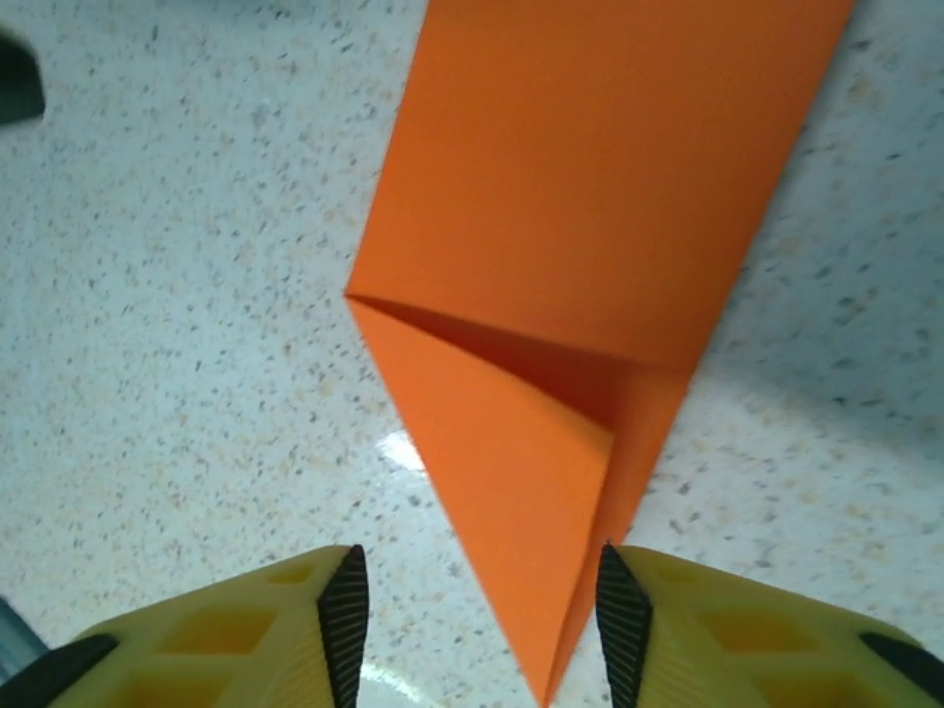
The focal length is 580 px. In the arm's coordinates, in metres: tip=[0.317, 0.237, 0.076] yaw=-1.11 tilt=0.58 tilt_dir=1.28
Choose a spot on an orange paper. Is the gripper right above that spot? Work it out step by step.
Orange paper: at (587, 154)
Going straight down, the gripper lands at: (585, 478)
Gap right in the image ≈ 0.000 m
Gap up in the image ≈ 0.083 m
Image right, in the arm's axes = (cos(yaw), sin(yaw)) = (cos(-1.11), sin(-1.11)) = (0.445, -0.896)
Image up, in the arm's axes = (-sin(yaw), cos(yaw)) = (0.896, 0.445)
Move = gap right * image right + gap up * image up = 0.000 * (0.445, -0.896) + 0.083 * (0.896, 0.445) = (0.074, 0.037) m
New position = tip + move = (0.317, 0.237) + (0.074, 0.037) = (0.391, 0.274) m
Length of the move = sqrt(0.074^2 + 0.037^2) = 0.083 m
Lined up (within 0.02 m)? 0.083 >= 0.02, so no
